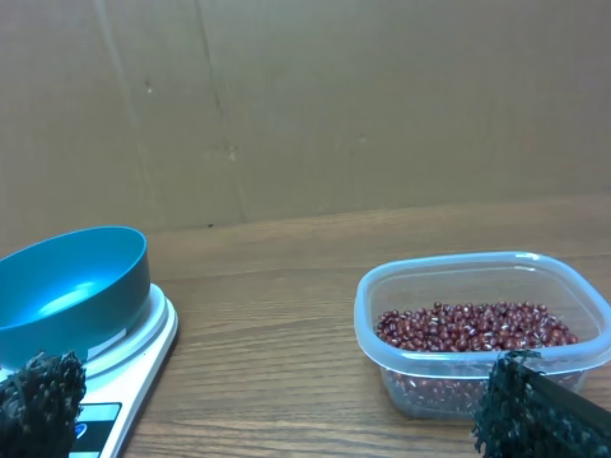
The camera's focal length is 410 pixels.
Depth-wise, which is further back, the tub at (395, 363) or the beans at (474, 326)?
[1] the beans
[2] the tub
[1]
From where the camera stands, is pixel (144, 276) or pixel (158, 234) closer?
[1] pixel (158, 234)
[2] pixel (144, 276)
[2]
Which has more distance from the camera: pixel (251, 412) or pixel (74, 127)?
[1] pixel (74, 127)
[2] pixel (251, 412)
[1]
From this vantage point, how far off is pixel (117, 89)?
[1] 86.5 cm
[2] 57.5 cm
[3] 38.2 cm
[2]
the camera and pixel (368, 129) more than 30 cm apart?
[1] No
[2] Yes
[2]
